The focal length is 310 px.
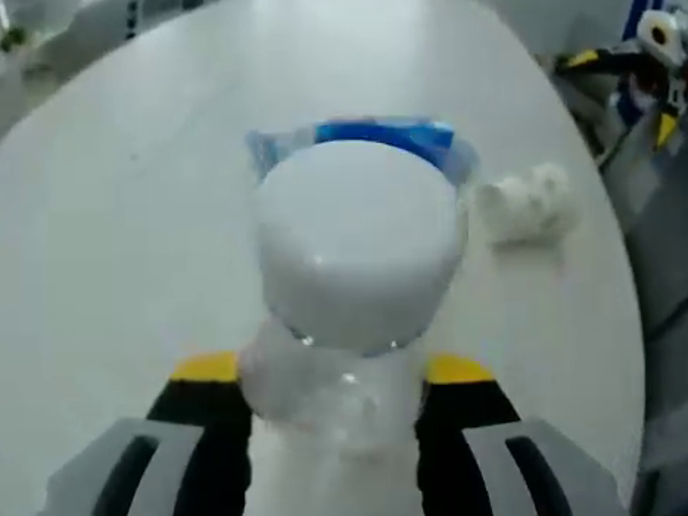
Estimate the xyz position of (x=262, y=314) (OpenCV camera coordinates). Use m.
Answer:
(-0.057, 0.041, 0.217)

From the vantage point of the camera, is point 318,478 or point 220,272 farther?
point 220,272

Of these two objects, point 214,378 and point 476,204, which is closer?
point 214,378

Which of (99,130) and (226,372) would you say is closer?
(226,372)

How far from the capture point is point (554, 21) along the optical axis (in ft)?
4.682

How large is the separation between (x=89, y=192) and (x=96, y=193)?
0.61 inches

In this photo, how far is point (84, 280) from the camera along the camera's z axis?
0.697 ft

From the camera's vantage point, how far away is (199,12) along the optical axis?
75.9 centimetres

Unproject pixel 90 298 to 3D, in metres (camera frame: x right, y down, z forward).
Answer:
(-0.218, 0.043, 0.205)

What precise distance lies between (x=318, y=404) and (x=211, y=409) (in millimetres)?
30

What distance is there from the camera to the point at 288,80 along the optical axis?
1.373 feet

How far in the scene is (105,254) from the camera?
230mm

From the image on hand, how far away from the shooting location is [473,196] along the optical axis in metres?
0.297

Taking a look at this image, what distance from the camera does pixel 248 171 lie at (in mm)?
298

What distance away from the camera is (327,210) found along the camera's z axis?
0.062 m

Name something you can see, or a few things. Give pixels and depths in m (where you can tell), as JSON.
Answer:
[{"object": "blue packet", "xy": [363, 137]}, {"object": "clear bottle", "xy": [338, 320]}, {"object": "white table", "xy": [109, 202], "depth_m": 0.264}, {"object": "tipped paper cup", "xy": [525, 202], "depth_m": 0.219}]

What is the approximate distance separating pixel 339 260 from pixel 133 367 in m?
0.214

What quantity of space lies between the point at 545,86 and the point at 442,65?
255 mm
